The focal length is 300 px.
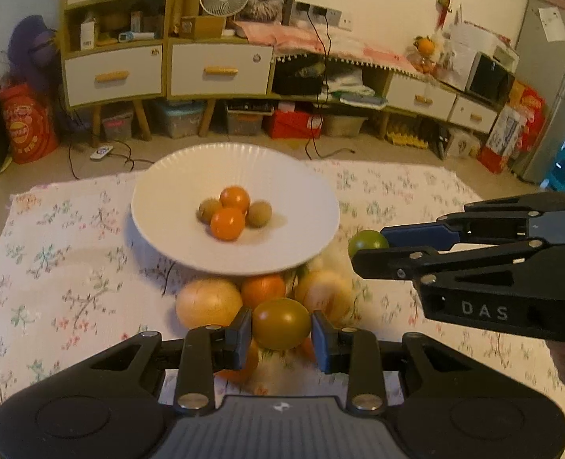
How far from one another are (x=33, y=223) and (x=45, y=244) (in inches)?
2.00

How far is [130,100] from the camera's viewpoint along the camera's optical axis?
918 millimetres

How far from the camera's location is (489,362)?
224mm

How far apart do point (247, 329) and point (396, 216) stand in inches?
12.12

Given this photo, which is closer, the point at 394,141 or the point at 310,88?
the point at 310,88

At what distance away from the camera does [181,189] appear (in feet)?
1.021

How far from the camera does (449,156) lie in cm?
150.1

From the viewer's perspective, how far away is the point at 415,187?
45.1 cm

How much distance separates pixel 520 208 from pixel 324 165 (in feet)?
1.067

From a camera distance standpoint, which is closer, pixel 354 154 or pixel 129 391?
pixel 129 391

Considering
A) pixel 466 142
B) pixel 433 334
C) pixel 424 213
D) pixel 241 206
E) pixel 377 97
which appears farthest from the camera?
pixel 466 142

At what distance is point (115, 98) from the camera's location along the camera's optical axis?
85.2 cm

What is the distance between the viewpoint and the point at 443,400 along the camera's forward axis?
0.167 feet

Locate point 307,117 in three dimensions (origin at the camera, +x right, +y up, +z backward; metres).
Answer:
(0.103, 0.468, -1.167)

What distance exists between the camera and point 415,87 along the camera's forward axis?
1.173m

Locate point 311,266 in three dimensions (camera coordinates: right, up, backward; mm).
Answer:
(29, -36, -286)

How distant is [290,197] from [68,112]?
3.652 ft

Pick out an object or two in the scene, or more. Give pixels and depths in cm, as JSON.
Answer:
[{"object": "white ribbed plate", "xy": [179, 174], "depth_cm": 31.8}, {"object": "floral cloth", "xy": [60, 262], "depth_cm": 22.9}, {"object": "green fruit", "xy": [364, 242], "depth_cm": 17.6}, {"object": "olive-brown fruit", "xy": [282, 323], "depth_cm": 13.8}]
